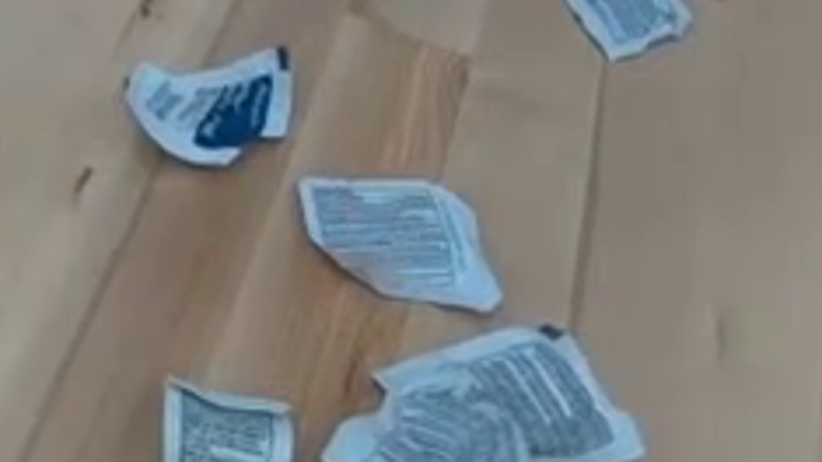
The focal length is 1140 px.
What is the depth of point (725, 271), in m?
0.334
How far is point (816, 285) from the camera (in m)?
0.338
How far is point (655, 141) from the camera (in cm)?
36.1
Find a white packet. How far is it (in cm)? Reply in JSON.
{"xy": [386, 225], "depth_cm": 31.2}
